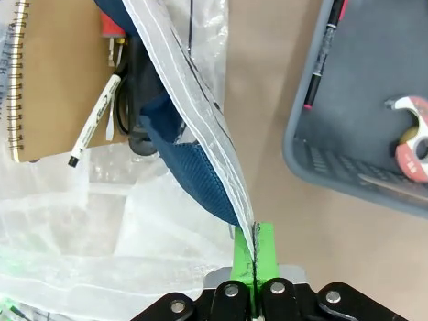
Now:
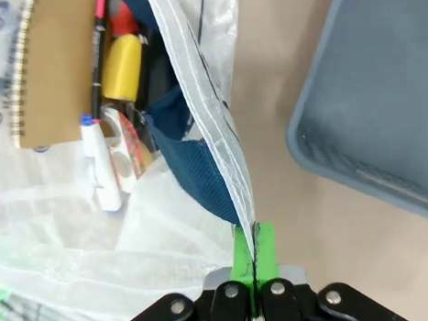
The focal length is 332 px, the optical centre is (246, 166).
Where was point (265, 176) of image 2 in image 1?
[264, 179]
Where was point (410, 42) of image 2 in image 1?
[406, 35]
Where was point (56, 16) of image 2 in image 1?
[44, 26]
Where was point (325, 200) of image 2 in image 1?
[327, 201]
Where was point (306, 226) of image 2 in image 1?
[308, 228]
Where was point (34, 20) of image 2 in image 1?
[22, 31]
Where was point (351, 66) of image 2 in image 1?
[347, 62]
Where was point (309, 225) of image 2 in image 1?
[311, 227]
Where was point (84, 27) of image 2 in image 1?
[74, 36]
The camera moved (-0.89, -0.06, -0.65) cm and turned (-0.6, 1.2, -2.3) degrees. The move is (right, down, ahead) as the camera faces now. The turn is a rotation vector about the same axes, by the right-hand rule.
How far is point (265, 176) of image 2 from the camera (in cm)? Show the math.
Same point in image 1: (264, 179)
Lens distortion: small
Corrected for the turn = (264, 179) rotated by (0.6, -1.2, 2.3) degrees = (257, 176)
Shift in x = 257 - 265 = -8 px, too small to triangulate
Estimated depth ≈ 34.9 cm
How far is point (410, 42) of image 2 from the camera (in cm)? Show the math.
Same point in image 1: (406, 35)
Lens distortion: too large to triangulate
Estimated depth ≈ 31.7 cm
